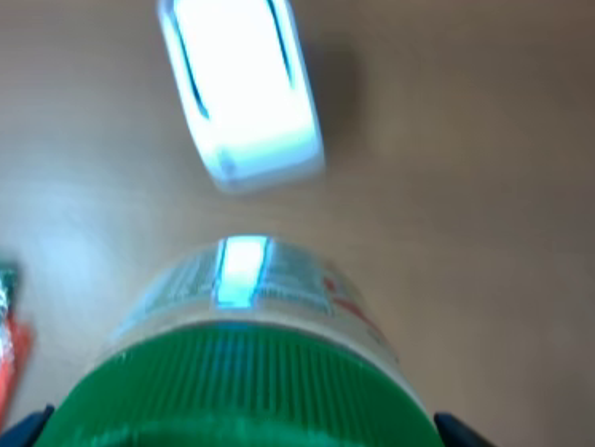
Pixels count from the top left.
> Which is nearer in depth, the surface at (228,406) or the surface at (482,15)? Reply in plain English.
Measured from the camera, the closer of the surface at (228,406) and the surface at (482,15) is the surface at (228,406).
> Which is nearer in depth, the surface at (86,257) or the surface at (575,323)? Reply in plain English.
Measured from the camera, the closer of the surface at (86,257) and the surface at (575,323) is the surface at (575,323).
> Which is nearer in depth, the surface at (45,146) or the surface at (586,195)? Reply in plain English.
Measured from the camera, the closer of the surface at (45,146) and the surface at (586,195) is the surface at (586,195).
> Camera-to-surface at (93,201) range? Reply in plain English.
The z-distance from the camera to the surface at (93,201) is 43.7 cm.
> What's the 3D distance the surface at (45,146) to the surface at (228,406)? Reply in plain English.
The estimated distance from the surface at (228,406) to the surface at (45,146) is 46.4 cm.
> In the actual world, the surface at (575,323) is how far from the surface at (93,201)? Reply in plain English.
The segment joining the surface at (575,323) and the surface at (93,201) has a length of 38.2 cm.
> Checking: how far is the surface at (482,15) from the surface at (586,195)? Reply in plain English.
The surface at (482,15) and the surface at (586,195) sit about 16.2 cm from each other.
